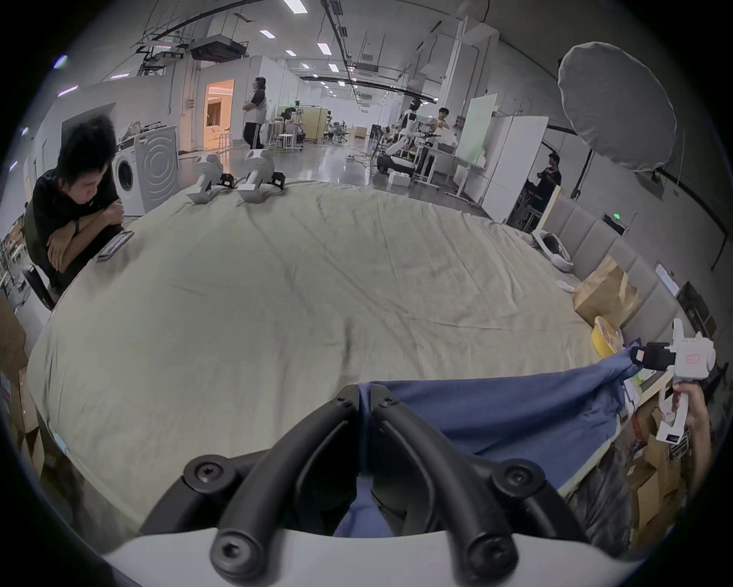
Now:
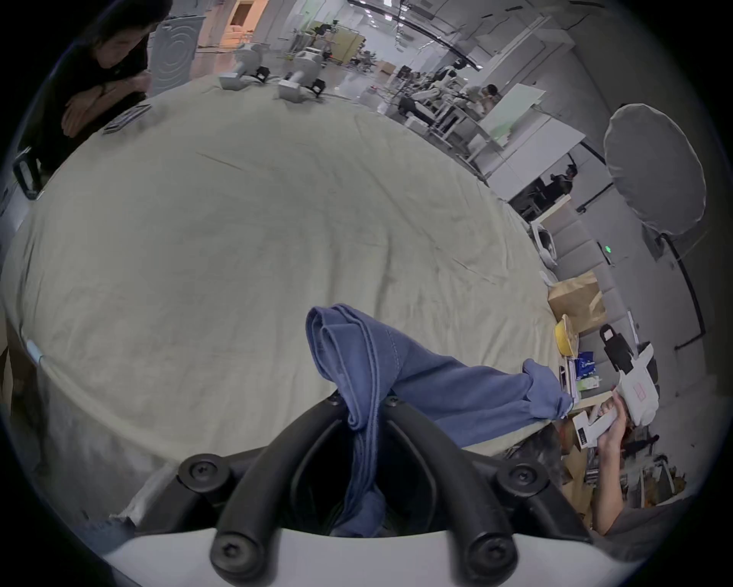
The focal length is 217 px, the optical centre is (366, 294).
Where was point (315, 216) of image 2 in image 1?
[265, 329]
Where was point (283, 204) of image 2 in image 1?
[236, 324]
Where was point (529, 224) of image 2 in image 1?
[531, 235]
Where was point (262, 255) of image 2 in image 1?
[218, 379]
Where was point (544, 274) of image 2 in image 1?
[562, 282]
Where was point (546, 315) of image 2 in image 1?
[576, 328]
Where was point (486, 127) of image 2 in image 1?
[462, 155]
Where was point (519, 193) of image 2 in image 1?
[515, 206]
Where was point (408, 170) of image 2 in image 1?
[375, 238]
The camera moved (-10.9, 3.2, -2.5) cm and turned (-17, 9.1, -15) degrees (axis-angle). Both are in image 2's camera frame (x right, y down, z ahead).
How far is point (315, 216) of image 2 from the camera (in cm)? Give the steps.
Same point in image 1: (265, 329)
Lens distortion: too large to triangulate
Estimated depth ≈ 27.4 cm
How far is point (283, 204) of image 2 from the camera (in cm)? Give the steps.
Same point in image 1: (236, 324)
Lens distortion: too large to triangulate
Estimated depth ≈ 25.8 cm
